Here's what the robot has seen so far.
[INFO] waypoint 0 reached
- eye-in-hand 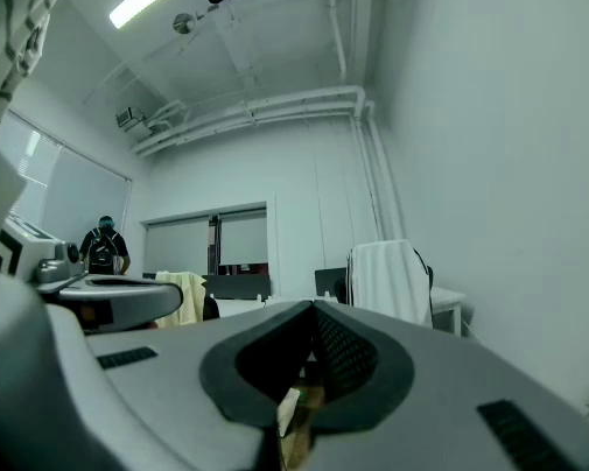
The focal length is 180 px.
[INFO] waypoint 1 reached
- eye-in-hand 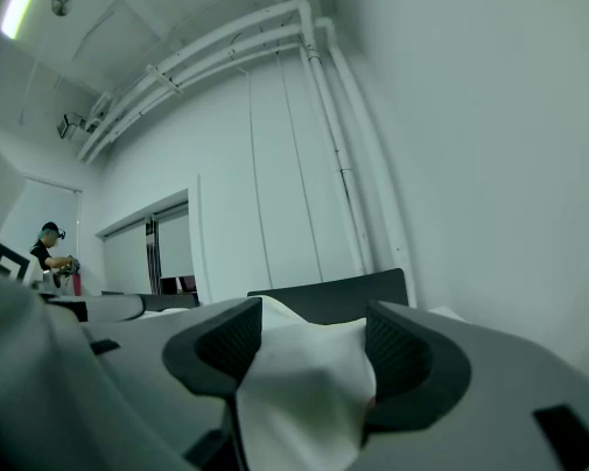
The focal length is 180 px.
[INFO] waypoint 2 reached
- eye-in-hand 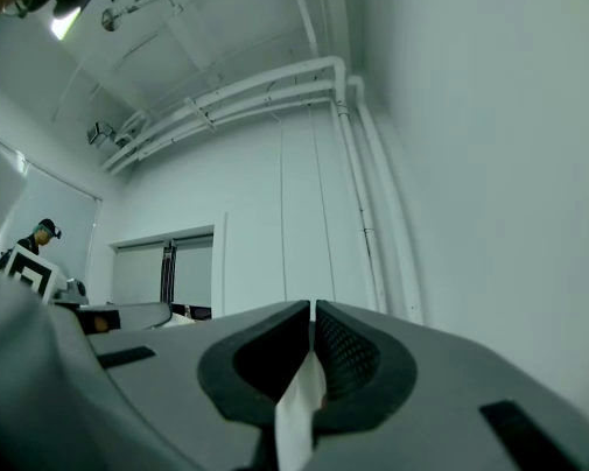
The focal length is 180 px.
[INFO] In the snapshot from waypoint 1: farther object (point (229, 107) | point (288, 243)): Point (229, 107)
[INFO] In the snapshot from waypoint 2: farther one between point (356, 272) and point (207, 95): Point (207, 95)
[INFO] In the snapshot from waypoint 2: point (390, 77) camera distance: 0.9 meters
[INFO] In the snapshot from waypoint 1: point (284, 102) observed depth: 1.1 meters
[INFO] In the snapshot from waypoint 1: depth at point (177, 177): 1.3 meters
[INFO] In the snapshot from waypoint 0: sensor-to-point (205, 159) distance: 2.3 meters
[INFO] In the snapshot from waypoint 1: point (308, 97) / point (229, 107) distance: 0.7 meters
